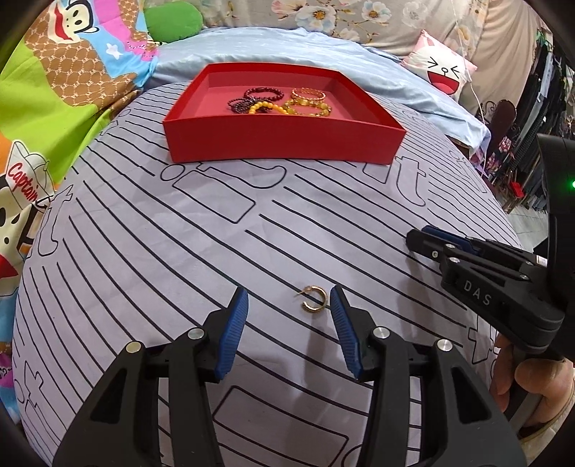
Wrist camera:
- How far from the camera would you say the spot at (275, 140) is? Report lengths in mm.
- Depth: 191mm.
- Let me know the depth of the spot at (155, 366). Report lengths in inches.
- I'd say 2.4in.
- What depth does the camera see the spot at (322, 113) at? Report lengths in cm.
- 27.6cm from the camera.
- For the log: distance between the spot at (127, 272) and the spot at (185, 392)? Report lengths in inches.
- Straight line: 4.7in.
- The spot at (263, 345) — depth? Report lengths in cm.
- 11.8cm.
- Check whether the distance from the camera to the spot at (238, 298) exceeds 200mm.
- No.
